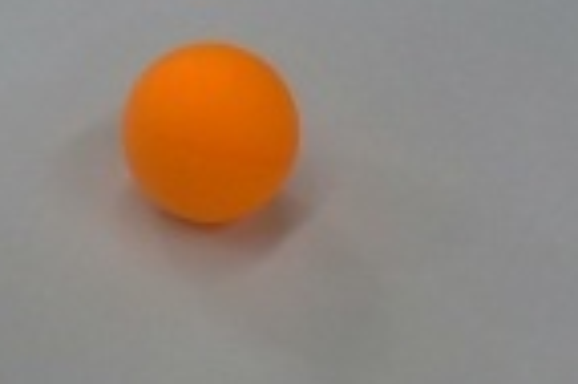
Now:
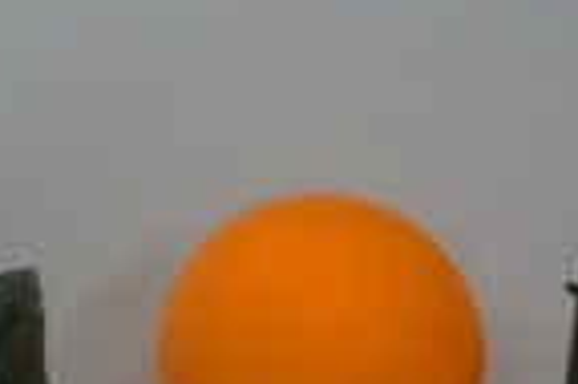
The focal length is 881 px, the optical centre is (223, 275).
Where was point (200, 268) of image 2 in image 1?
[145, 76]
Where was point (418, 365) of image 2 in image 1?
[255, 117]
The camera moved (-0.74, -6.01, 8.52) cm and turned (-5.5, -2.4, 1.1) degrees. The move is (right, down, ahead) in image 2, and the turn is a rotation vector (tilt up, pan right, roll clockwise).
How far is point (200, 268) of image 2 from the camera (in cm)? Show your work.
Same point in image 1: (145, 76)
Lens distortion: small
Corrected for the turn = (145, 76) rotated by (5.5, 2.4, -1.1) degrees = (176, -13)
Parallax in y = -13 - 268 = -281 px
Pixels from centre = -13 - 275 = -288 px
Depth = (focal length * move down - pixels from centre * move ahead) / parallax = (881 * (-6.01) - (-288) * 8.52) / (-281) = (-5294.81 - (-2453.76)) / (-281) = -2841.05 / (-281) = 10.1 cm
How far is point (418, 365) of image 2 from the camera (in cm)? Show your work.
Same point in image 1: (255, 117)
Lens distortion: small
Corrected for the turn = (255, 117) rotated by (5.5, 2.4, -1.1) degrees = (289, 26)
Parallax in y = 26 - 365 = -339 px
Pixels from centre = 26 - 275 = -249 px
Depth = (focal length * move down - pixels from centre * move ahead) / parallax = (881 * (-6.01) - (-249) * 8.52) / (-339) = (-5294.81 - (-2121.48)) / (-339) = -3173.33 / (-339) = 9.4 cm
